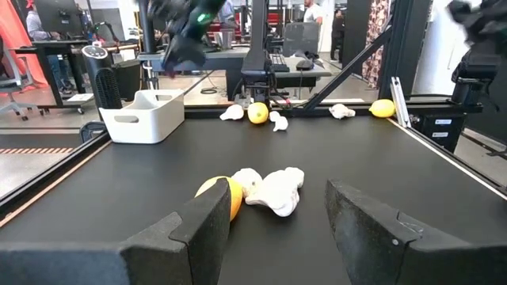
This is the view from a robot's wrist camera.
Q: What's the minimum gripper opening that fits around the round yellow fruit at pixel <257, 109>? [millimetres]
A: Something like 55mm.
Q: For my depth test, please say which of the white basket at pixel <139, 123> and the round yellow fruit at pixel <257, 109> is the farther object.
A: Probably the round yellow fruit.
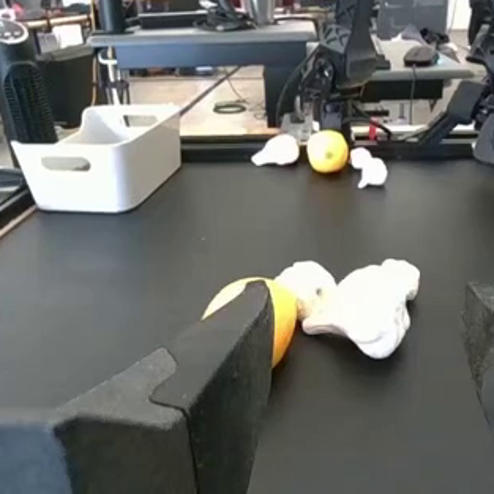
Q: For my depth test, please say which of the round yellow fruit at pixel <327, 147> and the white basket at pixel <95, 172> is the farther object.
A: Probably the round yellow fruit.
